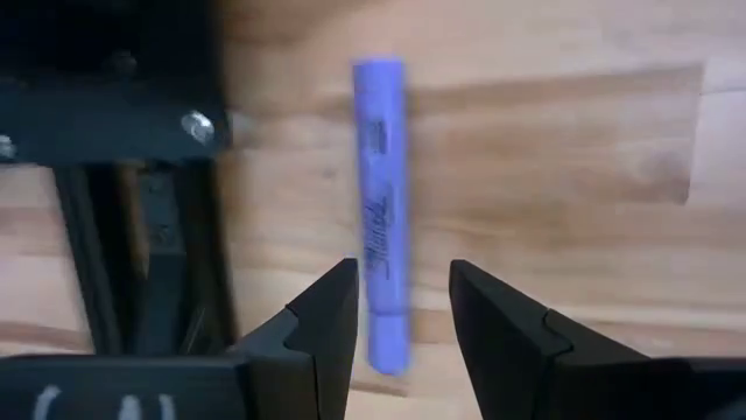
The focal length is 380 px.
how should the end effector move to reach the purple marker, relative to itself
Tell me briefly. -> 0.8 cm left, 0.1 cm up and 3.0 cm forward from the fingertips.
